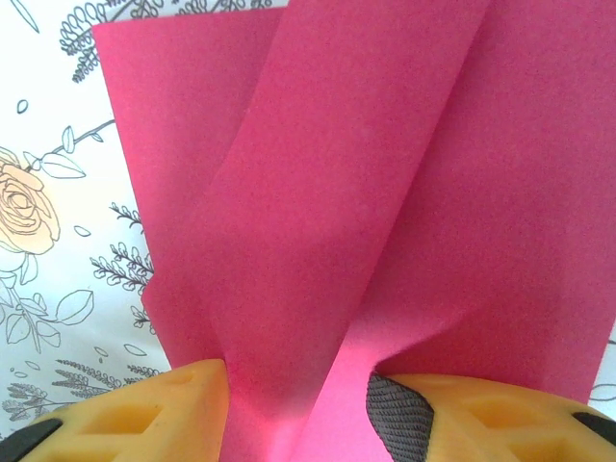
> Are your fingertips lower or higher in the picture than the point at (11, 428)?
Higher
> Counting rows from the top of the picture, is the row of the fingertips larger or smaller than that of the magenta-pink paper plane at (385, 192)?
Larger
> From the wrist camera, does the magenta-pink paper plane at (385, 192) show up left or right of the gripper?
Right
